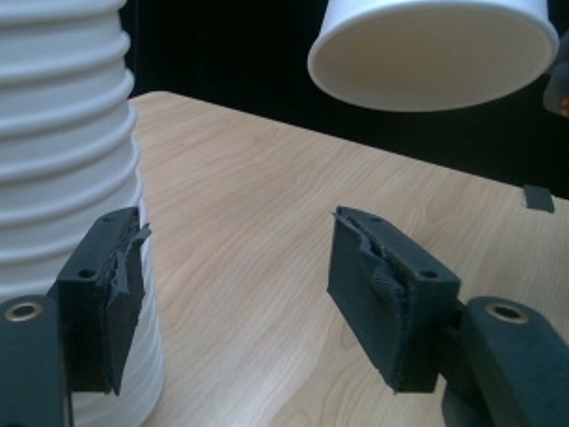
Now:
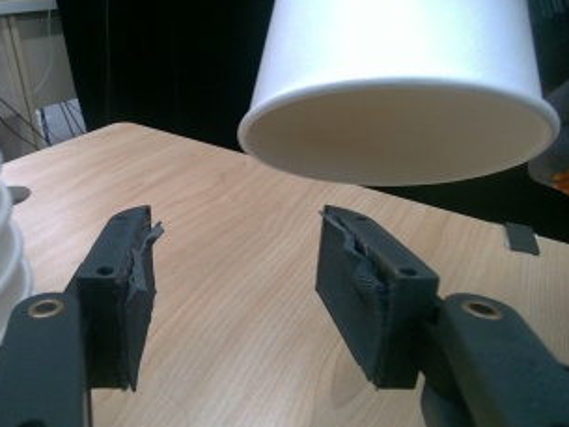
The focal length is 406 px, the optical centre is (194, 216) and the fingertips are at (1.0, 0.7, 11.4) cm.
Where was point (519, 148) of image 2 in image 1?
[527, 67]
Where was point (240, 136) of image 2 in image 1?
[305, 66]
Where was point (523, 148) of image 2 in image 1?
[530, 67]
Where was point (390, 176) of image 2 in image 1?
[423, 106]
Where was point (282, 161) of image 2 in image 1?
[340, 90]
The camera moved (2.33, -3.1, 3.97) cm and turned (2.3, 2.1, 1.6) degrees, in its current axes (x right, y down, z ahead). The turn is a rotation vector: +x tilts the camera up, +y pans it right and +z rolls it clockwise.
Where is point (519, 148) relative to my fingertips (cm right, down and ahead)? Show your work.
In image 1: (527, 67)
Lens distortion: small
With the camera's turn undone = (527, 67) rotated by (-2.3, -2.1, -1.6) degrees = (495, 81)
Parallax in y = 81 − 148 = -67 px
Pixels from centre = 81 − 216 = -135 px
Depth = (focal length × move down − pixels from centre × move ahead) / parallax = (406 × (-3.1) − (-135) × 3.97) / (-67) = (-1258.6 − (-535.95)) / (-67) = -722.65 / (-67) = 10.8 cm
Right of the camera = (x − centre x) × depth / focal length = (519 − 194) × 10.8 / 406 = 8.6 cm
Down from the camera = (y − centre y) × depth / focal length = (148 − 216) × 10.8 / 406 = -1.8 cm
From the fingertips = (right, down, depth) − fingertips = (8.6, -1.8, 10.8) − (1.0, 0.7, 11.4) = (7.6, -2.5, -0.6) cm
Between the fingers? no
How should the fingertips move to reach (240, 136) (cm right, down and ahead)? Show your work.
In image 1: (305, 66)
Lens distortion: small
With the camera's turn undone = (305, 66) rotated by (-2.3, -2.1, -1.6) degrees = (284, 83)
Parallax in y = 83 − 136 = -53 px
Pixels from centre = 83 − 216 = -133 px
Depth = (focal length × move down − pixels from centre × move ahead) / parallax = (406 × (-3.1) − (-133) × 3.97) / (-53) = (-1258.6 − (-528.01)) / (-53) = -730.59 / (-53) = 13.8 cm
Right of the camera = (x − centre x) × depth / focal length = (240 − 194) × 13.8 / 406 = 1.6 cm
Down from the camera = (y − centre y) × depth / focal length = (136 − 216) × 13.8 / 406 = -2.7 cm
From the fingertips = (right, down, depth) − fingertips = (1.6, -2.7, 13.8) − (1.0, 0.7, 11.4) = (0.6, -3.4, 2.4) cm
Between the fingers? no
